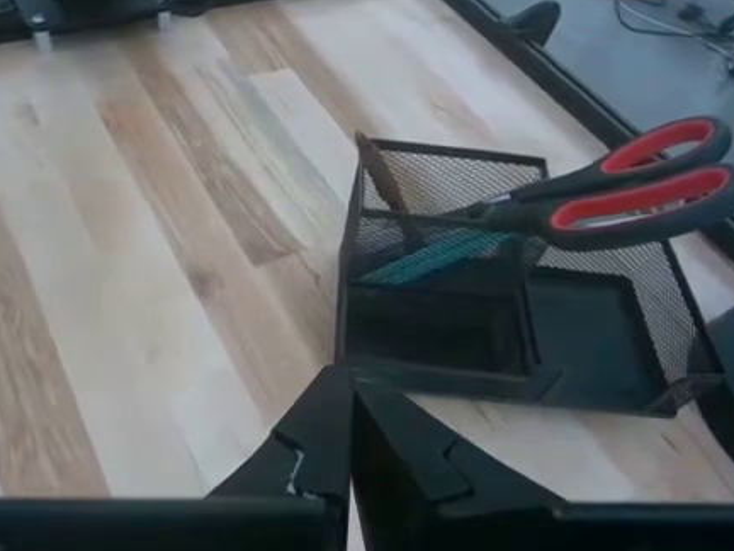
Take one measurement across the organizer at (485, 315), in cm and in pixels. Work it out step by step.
Real size ≈ 20.9 cm
Edges: (339, 260), (693, 296)
Apparent size = √((693 - 339)² + (296 - 260)²) = 356 px
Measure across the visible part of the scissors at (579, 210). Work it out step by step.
Real size ≈ 17.5 cm
Edges: (371, 280), (721, 163)
Apparent size = √((721 - 371)² + (280 - 163)²) = 369 px
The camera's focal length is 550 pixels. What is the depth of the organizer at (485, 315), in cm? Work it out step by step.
Depth = focal length · real size / apparent size = 550 · 20.9 / 356 = 32.3 cm
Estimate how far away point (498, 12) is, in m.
0.572
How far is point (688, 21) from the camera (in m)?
2.566
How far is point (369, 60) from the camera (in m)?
0.518
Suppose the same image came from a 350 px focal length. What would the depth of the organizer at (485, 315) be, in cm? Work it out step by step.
Depth = focal length · real size / apparent size = 350 · 20.9 / 356 = 20.5 cm
